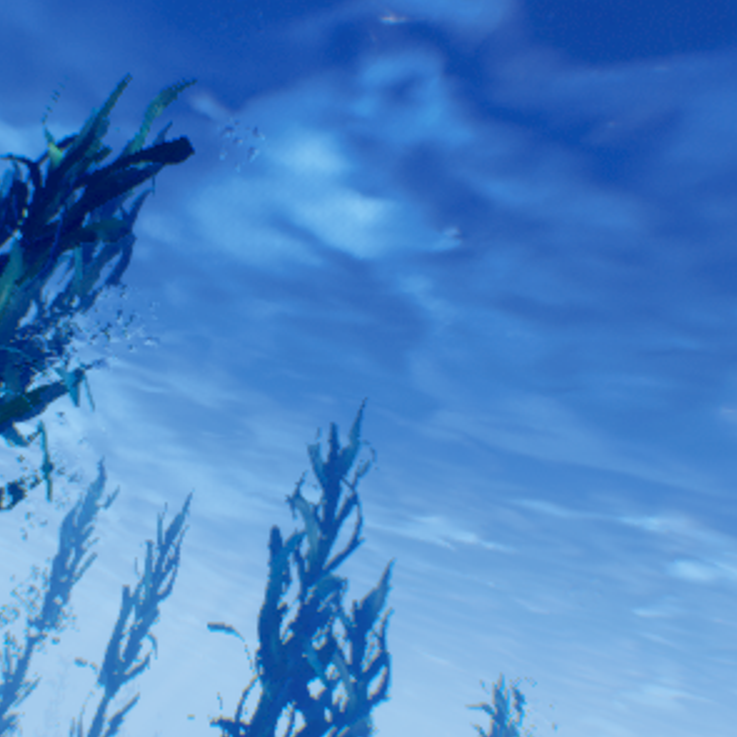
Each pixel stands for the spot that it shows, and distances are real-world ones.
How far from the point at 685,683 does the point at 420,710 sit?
89.6ft

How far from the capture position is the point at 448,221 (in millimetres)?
10902

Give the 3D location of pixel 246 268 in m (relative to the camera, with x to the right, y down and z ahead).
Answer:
(-2.09, -1.66, 13.01)

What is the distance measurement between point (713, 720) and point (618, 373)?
2226 cm

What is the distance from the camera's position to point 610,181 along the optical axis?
9719 mm

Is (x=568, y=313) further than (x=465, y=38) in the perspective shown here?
Yes

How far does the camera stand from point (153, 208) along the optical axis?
12142 mm

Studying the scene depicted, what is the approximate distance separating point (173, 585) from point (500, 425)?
3011 centimetres

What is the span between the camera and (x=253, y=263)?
12.8 m

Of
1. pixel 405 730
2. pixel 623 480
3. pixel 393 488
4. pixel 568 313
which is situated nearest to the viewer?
pixel 568 313

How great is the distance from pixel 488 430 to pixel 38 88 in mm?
10016

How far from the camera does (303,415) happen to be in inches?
690

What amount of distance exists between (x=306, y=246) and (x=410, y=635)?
24.9m

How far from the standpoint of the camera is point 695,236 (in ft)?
33.5

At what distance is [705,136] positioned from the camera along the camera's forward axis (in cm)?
894

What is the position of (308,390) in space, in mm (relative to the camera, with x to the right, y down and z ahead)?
(-1350, 441, 16382)

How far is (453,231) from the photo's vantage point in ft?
36.3

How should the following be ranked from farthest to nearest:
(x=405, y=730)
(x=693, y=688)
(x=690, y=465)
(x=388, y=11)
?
1. (x=405, y=730)
2. (x=693, y=688)
3. (x=690, y=465)
4. (x=388, y=11)

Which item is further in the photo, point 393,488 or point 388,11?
point 393,488

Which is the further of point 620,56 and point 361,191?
point 361,191

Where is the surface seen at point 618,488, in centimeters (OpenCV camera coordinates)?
(448, 225, 1656)

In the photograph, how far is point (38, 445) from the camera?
25603mm

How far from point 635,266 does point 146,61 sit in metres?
6.61
